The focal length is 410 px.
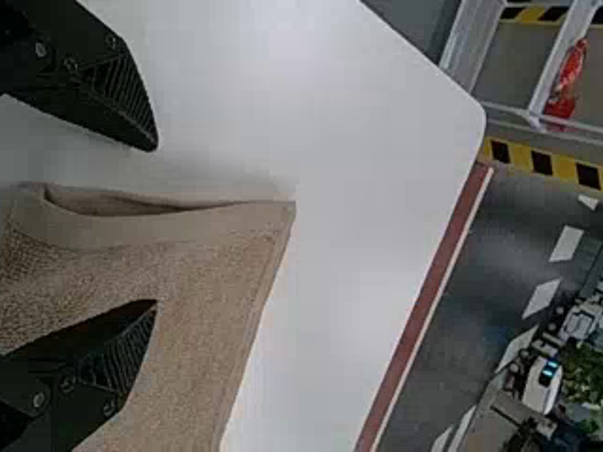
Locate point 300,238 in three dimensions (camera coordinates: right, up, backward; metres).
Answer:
(-0.001, -0.010, -0.323)

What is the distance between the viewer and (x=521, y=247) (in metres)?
4.48

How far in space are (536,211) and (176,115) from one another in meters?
4.93

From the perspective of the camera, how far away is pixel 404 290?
19.32 inches

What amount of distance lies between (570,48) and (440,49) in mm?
559

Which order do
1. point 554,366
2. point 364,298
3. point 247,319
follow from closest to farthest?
1. point 247,319
2. point 364,298
3. point 554,366

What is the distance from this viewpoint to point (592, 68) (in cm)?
168.2

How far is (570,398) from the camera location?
24.056ft

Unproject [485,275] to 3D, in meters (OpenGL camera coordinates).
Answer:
(1.786, -0.485, -3.931)

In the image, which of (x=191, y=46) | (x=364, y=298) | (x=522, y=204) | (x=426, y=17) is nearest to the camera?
(x=191, y=46)

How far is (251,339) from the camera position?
319 millimetres

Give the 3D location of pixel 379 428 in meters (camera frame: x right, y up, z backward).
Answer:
(0.641, -1.660, -3.323)

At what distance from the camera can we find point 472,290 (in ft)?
12.40

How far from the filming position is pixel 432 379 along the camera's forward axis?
394.3 cm

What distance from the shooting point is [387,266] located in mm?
439

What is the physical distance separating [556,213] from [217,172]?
19.192 ft

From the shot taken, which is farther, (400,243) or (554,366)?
(554,366)

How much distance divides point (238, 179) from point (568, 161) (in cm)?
188.5

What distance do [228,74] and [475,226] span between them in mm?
3350

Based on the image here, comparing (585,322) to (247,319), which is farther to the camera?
(585,322)

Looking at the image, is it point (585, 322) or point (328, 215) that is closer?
point (328, 215)

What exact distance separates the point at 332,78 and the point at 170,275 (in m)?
0.17

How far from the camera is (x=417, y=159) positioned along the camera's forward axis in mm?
394
